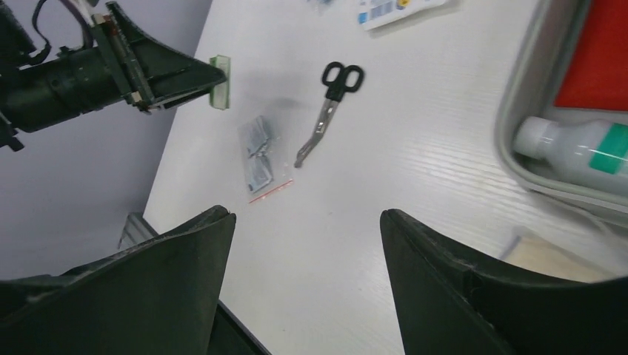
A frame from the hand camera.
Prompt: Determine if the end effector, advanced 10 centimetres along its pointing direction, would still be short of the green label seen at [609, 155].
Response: nope

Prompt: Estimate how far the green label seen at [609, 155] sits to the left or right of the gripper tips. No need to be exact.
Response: Probably 19 centimetres to the right.

